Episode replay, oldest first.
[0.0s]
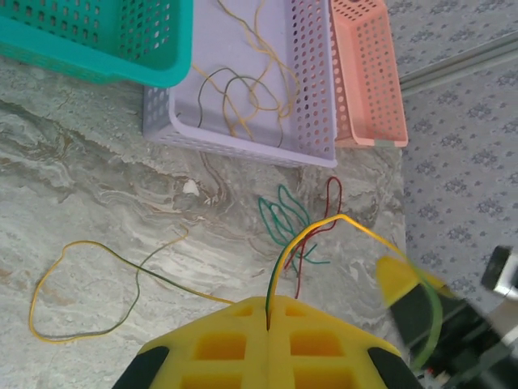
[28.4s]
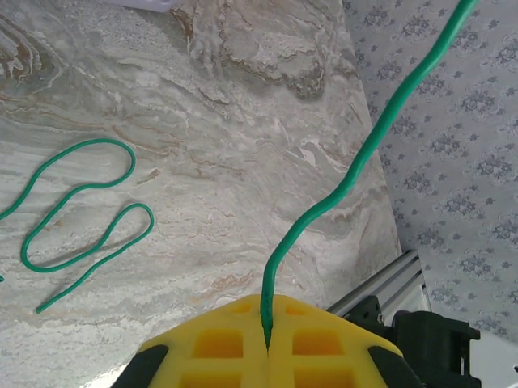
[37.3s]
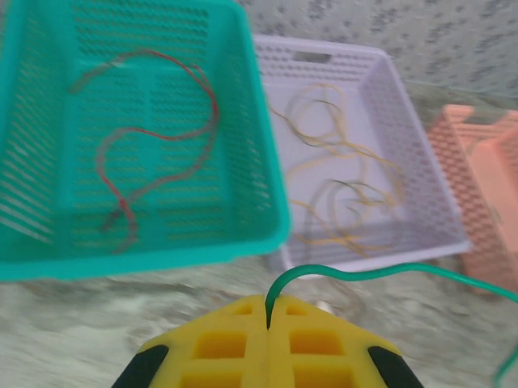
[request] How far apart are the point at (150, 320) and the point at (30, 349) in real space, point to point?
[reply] About 10.8 cm.
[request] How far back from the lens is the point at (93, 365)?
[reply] About 30.5 cm.
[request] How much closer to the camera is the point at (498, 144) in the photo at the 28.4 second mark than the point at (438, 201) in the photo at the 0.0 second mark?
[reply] 24.8 cm.
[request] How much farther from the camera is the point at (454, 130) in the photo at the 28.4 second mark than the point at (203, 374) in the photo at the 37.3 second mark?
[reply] 51.7 cm.
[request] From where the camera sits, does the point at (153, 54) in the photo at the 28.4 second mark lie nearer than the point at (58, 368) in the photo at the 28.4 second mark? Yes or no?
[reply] No.
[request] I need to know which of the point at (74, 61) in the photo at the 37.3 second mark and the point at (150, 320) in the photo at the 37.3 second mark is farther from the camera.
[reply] The point at (74, 61) in the photo at the 37.3 second mark.
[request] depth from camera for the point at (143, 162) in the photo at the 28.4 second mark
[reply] About 27.2 cm.
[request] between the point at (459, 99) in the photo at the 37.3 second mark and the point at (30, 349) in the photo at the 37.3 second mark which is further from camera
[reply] The point at (459, 99) in the photo at the 37.3 second mark.
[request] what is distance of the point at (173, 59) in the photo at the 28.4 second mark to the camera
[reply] About 31.2 cm.
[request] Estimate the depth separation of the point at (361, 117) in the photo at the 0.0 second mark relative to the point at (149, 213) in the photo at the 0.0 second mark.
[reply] About 33.2 cm.
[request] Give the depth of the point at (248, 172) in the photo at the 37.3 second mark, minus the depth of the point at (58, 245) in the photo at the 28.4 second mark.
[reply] 15.5 cm.
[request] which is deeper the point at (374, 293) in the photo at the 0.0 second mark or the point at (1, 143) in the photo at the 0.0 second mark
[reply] The point at (374, 293) in the photo at the 0.0 second mark.
